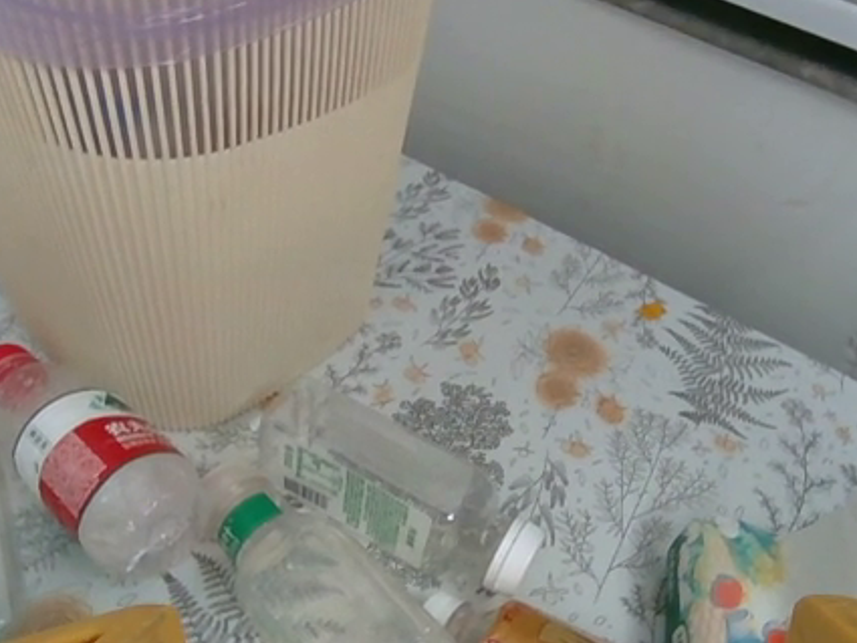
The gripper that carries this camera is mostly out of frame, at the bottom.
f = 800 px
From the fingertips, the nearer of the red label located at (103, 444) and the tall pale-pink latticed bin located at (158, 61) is the tall pale-pink latticed bin.
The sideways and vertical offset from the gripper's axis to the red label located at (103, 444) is 17.8 cm to the left and 13.1 cm down.
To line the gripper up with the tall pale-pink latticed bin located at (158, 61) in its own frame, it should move 12.2 cm to the left and 4.1 cm up.
